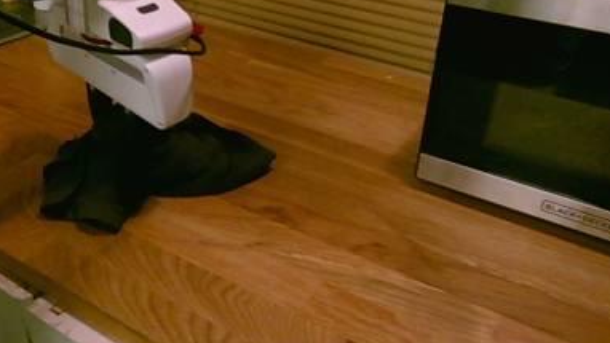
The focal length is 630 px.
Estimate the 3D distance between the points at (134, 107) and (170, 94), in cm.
5.5
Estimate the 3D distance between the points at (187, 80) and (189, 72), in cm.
0.8
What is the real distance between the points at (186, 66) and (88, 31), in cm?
9.5
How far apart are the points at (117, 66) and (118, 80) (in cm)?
1.4
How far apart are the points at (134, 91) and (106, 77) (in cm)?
4.7
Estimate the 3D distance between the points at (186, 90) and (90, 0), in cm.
11.7
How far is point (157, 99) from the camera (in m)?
0.57
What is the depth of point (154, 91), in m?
0.57
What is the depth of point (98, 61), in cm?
63.4
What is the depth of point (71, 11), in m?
0.58
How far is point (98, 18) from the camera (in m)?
0.57
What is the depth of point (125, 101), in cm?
62.5
